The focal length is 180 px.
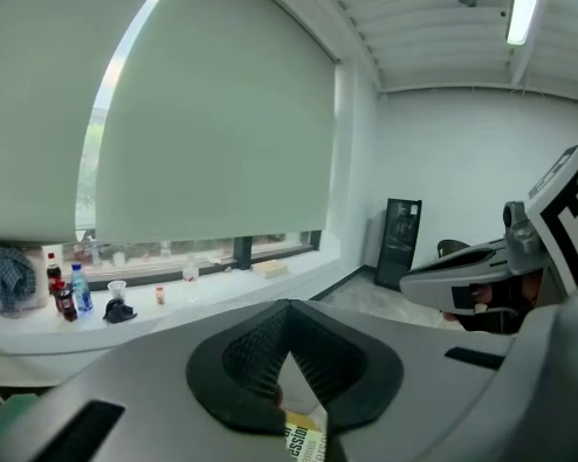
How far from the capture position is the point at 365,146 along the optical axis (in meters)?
1.829

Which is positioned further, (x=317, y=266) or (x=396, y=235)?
(x=396, y=235)

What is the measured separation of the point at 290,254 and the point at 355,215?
0.852 m

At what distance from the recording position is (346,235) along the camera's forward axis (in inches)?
70.64

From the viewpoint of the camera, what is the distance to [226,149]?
861 mm

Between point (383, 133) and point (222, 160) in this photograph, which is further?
point (383, 133)

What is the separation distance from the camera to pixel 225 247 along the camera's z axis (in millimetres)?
1269

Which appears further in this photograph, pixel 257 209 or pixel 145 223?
pixel 257 209

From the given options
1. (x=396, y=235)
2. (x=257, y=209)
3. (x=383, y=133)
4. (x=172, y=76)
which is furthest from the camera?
(x=383, y=133)

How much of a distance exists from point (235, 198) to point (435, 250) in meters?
2.433

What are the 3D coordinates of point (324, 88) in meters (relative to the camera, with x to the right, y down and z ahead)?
(0.357, -1.389, 1.385)

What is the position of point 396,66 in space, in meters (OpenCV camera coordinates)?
(1.477, -2.189, 1.567)

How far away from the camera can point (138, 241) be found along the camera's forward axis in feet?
2.118

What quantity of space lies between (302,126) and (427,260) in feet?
7.327

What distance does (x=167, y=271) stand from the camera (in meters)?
0.888

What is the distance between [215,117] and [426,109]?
8.753 feet

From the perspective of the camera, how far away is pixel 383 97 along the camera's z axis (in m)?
2.017

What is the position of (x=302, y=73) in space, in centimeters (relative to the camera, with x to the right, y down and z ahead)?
(11.7, -131.3, 113.6)

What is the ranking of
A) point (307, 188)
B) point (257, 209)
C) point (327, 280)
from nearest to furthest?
point (257, 209) < point (307, 188) < point (327, 280)

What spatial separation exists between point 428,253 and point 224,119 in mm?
2625

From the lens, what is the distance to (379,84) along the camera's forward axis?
73.04 inches

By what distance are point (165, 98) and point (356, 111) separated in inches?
67.94

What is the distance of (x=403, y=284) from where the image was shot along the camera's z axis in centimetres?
14.9
